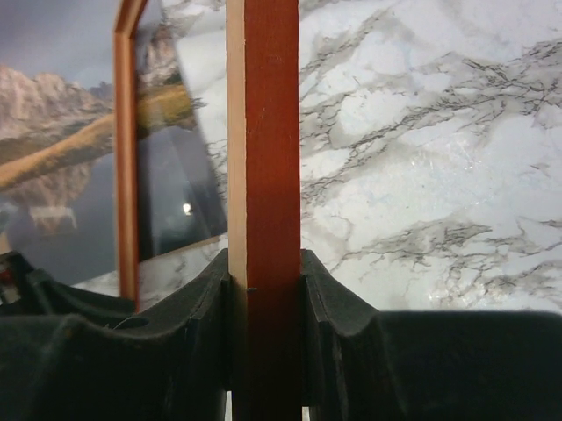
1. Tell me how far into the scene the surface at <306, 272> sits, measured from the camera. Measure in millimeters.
Somewhere near 112 mm.
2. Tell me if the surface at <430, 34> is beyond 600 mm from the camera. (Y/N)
N
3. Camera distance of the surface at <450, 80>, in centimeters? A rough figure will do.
31 cm.
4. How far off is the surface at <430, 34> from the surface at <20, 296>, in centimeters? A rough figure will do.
About 39 cm.
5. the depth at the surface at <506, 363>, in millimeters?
The surface at <506, 363> sits about 31 mm away.
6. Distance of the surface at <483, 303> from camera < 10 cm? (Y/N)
N
